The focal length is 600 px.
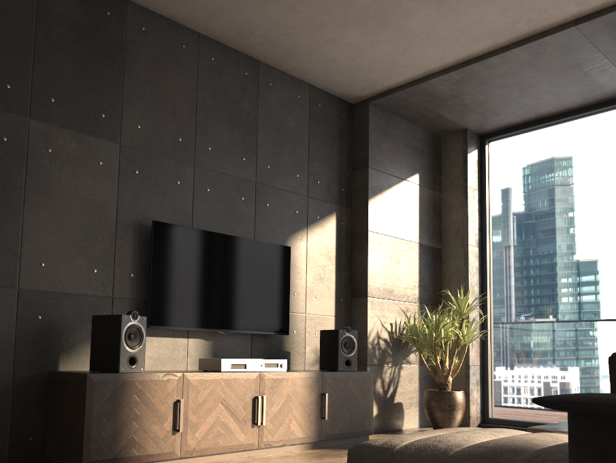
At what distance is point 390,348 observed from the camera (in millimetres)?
5492

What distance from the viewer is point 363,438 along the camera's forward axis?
462 cm

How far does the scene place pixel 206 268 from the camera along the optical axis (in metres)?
4.30

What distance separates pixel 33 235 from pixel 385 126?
11.3ft

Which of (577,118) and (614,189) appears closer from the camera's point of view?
(614,189)

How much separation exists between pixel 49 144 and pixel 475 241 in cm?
413

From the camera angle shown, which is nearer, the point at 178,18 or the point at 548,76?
the point at 178,18

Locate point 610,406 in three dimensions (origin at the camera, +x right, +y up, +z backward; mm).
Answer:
(694, -399, -1351)

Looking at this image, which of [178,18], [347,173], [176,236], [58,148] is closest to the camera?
[58,148]

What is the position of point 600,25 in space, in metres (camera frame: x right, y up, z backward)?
(2.05, 1.43, -4.42)

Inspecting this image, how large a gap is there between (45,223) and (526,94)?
4.15 metres

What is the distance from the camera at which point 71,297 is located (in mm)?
3661

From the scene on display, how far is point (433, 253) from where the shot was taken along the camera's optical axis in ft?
20.3

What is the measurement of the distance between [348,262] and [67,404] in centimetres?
294

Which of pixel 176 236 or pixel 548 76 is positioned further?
pixel 548 76

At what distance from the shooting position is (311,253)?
17.1 feet

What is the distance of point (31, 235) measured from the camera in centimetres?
355

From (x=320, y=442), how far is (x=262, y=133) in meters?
2.48

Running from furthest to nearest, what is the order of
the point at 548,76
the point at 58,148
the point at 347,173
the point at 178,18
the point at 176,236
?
the point at 347,173, the point at 548,76, the point at 178,18, the point at 176,236, the point at 58,148

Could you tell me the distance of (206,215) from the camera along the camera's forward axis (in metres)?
4.48

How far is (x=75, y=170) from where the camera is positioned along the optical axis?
3.81 m

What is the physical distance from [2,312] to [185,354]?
1249 mm

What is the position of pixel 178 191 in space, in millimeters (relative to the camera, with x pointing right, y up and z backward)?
(-922, 282, -4332)
